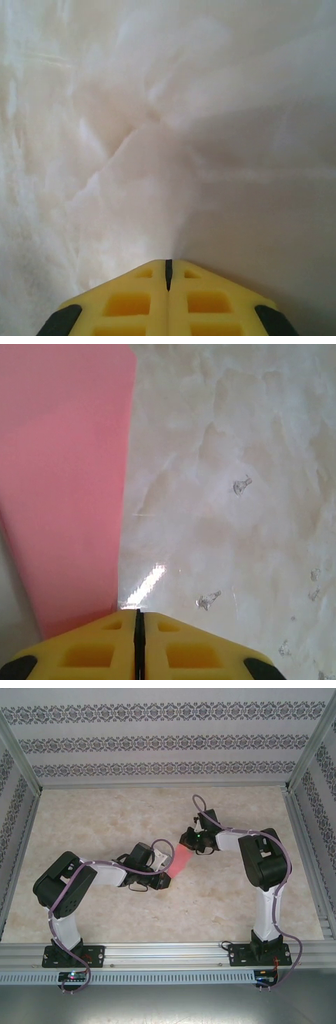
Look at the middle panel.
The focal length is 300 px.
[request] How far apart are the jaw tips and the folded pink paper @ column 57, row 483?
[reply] 5.0 centimeters, roughly.
